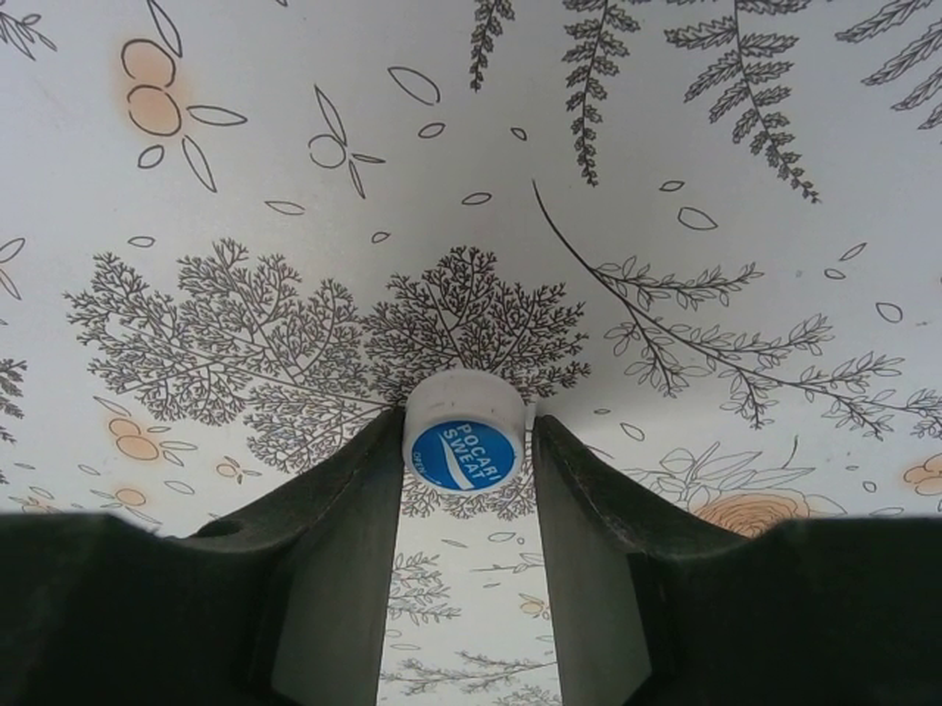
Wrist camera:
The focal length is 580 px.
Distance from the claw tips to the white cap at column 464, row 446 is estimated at 16 millimetres.
